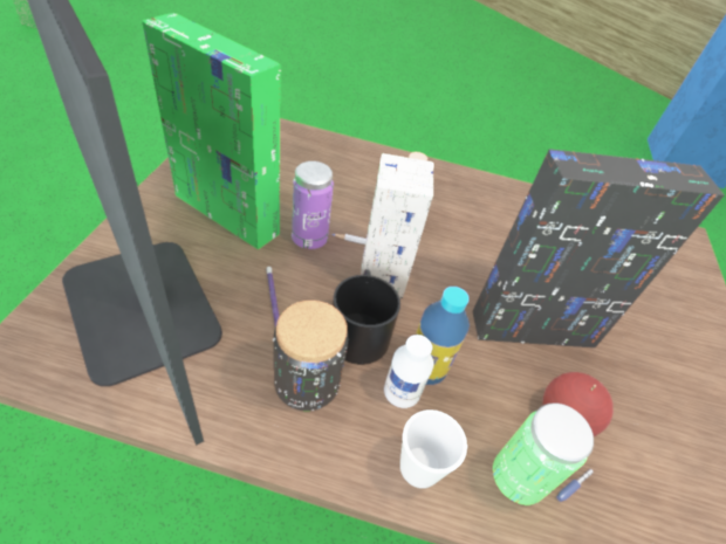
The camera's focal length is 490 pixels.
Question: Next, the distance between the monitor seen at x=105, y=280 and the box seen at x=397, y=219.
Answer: 0.431 m

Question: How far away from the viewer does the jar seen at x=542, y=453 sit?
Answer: 0.492 m

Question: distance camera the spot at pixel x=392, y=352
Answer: 0.696 m

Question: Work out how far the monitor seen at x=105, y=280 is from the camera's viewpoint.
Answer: 0.706 m

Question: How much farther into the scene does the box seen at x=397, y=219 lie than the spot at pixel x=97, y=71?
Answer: 0.454 m

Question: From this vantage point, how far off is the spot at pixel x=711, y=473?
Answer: 0.631 m

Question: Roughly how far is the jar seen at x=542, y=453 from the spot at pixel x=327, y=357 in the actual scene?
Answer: 0.244 m

